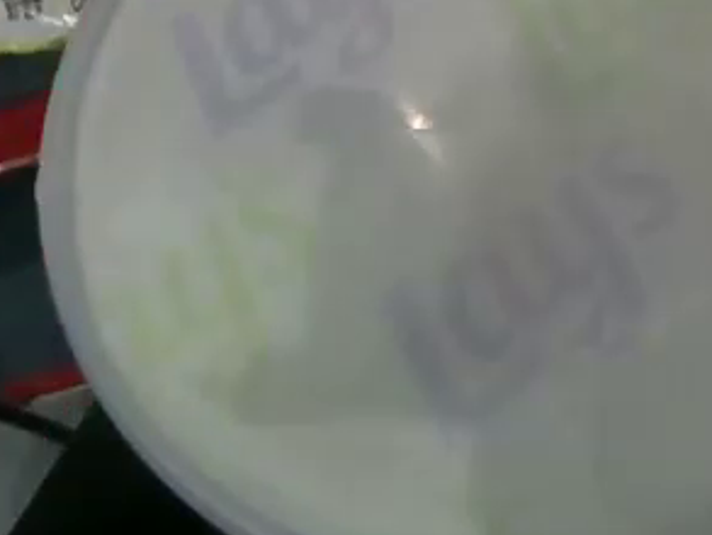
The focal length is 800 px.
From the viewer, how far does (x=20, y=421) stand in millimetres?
903

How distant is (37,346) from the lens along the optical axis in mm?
877

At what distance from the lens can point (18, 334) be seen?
881 mm

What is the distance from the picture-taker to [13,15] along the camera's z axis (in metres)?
0.458

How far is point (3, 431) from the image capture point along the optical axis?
3.118 ft

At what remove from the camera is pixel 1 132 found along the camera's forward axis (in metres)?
0.485
